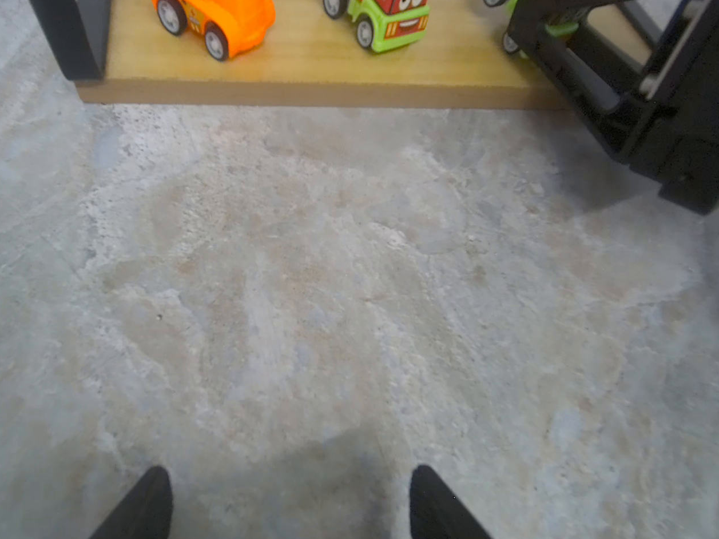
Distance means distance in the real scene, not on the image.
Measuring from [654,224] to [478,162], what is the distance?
0.261 ft

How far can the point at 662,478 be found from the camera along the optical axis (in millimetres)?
139

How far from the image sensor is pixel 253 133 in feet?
0.494

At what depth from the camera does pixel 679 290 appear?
17.7cm

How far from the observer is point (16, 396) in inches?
3.55

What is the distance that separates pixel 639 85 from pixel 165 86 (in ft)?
0.567

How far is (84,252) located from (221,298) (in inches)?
1.84

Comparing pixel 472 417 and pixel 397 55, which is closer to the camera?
pixel 472 417

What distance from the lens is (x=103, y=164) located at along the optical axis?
0.126m

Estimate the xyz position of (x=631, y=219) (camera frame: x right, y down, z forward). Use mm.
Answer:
(113, -20, 189)

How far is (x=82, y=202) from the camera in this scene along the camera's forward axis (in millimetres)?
118

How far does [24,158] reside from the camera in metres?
0.118

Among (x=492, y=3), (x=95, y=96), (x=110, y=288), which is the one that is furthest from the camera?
(x=492, y=3)

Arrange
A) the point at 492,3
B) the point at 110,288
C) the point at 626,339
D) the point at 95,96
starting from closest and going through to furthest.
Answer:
the point at 110,288
the point at 95,96
the point at 626,339
the point at 492,3

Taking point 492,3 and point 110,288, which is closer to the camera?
point 110,288

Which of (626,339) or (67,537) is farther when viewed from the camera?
(626,339)

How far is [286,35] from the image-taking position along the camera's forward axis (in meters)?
0.164

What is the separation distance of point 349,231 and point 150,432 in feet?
0.293

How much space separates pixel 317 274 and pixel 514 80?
5.19 inches

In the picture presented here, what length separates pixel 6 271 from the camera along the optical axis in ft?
0.334

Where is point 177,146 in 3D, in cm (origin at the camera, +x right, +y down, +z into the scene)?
(-7.0, -4.4, 13.8)

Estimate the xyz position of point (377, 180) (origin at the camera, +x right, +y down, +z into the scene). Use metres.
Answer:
(0.006, -0.033, 0.158)

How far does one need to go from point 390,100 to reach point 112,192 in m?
0.120
